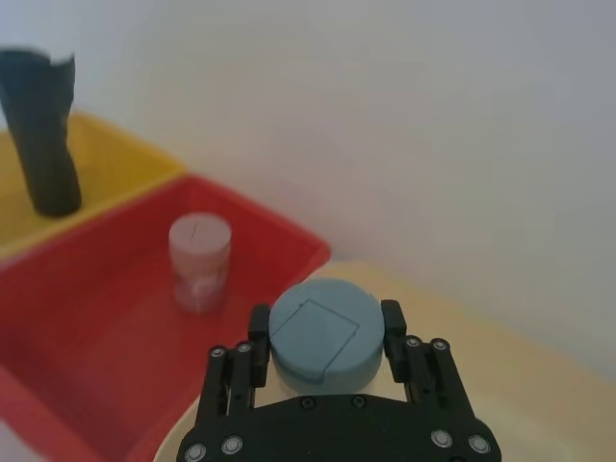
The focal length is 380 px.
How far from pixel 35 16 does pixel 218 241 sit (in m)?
0.473

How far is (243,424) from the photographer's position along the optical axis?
4.12 inches

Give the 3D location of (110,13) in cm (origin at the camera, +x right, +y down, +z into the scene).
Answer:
(-23.4, -25.6, 44.4)

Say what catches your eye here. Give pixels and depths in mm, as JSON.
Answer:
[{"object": "blue-lidded jar", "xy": [324, 332], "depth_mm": 151}]

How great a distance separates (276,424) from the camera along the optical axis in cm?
10.4

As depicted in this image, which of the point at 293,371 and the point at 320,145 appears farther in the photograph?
the point at 320,145

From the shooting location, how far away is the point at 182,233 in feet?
1.002

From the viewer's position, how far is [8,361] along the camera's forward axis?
274 mm

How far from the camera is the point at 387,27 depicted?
0.303m

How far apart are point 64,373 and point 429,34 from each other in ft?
1.229

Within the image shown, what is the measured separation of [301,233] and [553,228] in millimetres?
214

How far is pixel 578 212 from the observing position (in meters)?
0.297

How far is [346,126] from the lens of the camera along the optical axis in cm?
36.1

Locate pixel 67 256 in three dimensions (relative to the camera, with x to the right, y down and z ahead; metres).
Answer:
(-0.192, 0.021, 0.301)

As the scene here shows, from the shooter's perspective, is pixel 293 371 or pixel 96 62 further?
pixel 96 62

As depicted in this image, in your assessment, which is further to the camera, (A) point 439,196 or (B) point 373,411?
(A) point 439,196

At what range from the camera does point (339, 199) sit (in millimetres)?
405

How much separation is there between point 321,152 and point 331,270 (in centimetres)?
13.2
